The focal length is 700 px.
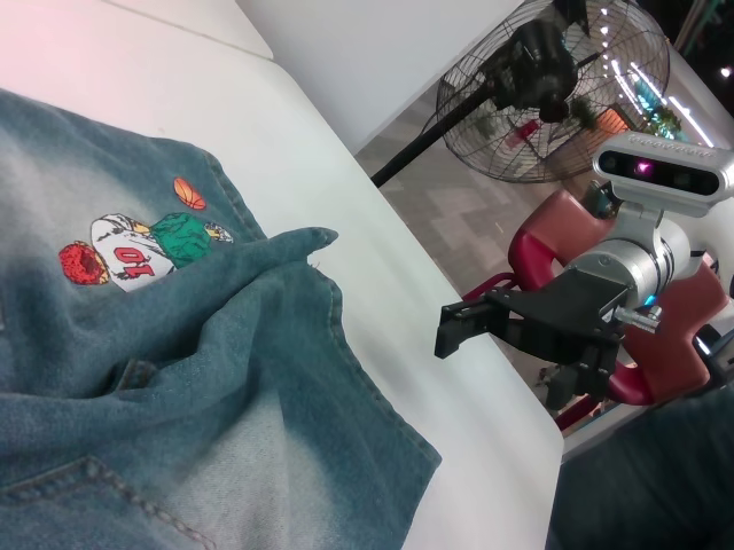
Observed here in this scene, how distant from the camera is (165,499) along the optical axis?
0.874 ft

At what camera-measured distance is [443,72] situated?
0.887 meters

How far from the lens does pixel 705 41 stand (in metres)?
4.514

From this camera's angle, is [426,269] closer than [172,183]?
No

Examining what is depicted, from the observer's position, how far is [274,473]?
0.311 meters

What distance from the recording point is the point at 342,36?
2.971ft

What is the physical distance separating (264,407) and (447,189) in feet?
11.545

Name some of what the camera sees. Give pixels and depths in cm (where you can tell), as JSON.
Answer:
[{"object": "red seat", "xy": [539, 242], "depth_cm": 160.8}, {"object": "floor fan", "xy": [551, 92], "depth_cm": 165.2}, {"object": "hem", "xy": [377, 390]}]

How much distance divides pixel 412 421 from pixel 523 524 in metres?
0.131

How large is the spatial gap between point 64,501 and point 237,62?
596 millimetres

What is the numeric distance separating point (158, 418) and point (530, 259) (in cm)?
140.0

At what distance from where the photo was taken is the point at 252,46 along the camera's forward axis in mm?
831

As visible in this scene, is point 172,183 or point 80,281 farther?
point 172,183

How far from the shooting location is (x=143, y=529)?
25.2cm

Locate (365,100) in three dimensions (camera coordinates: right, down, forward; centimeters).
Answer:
(0.8, -23.3, 91.4)

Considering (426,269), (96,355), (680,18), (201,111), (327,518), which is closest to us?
(96,355)

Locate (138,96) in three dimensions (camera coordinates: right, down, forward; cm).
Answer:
(-16.3, -13.4, 51.8)

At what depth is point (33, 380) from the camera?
261mm
